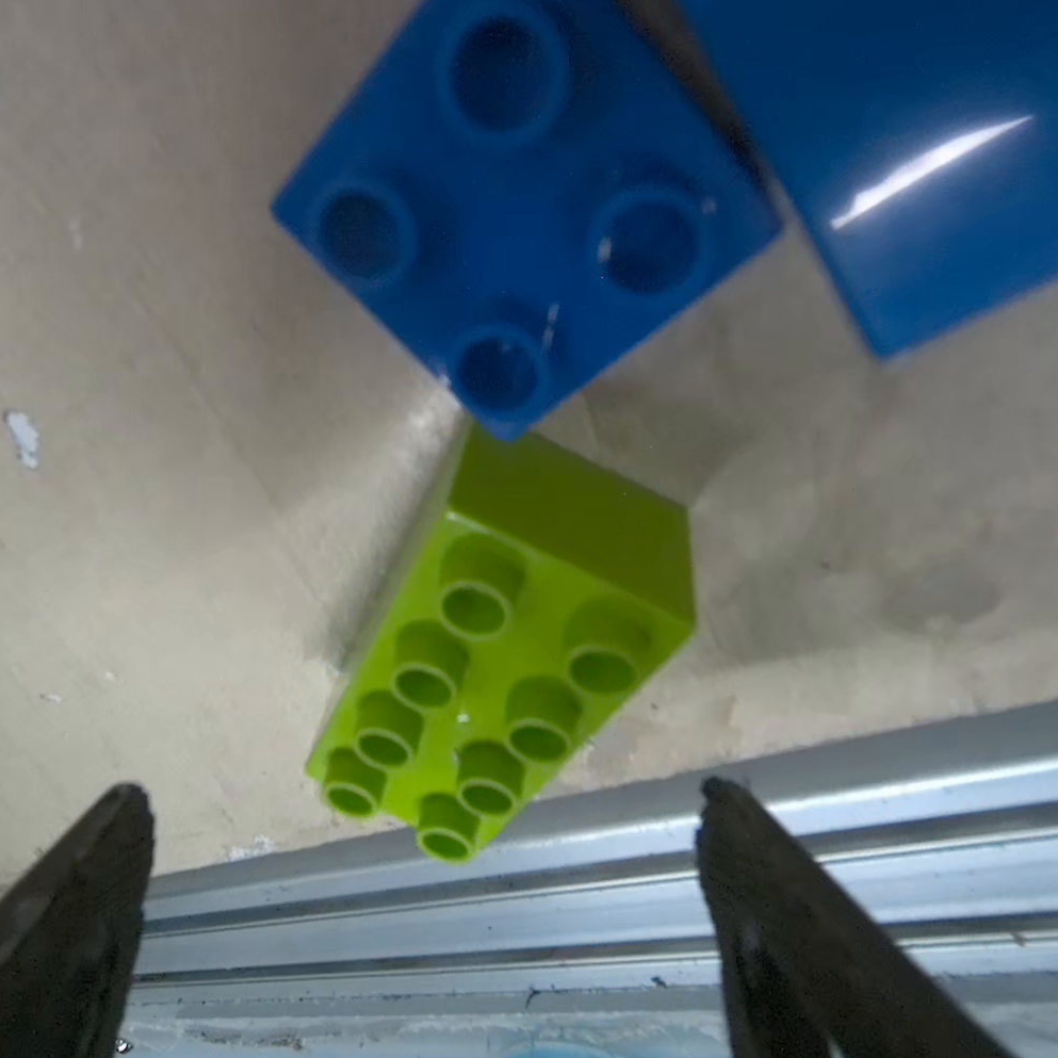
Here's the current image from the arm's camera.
the lime green lego aperture needed (inches) ... 1.2
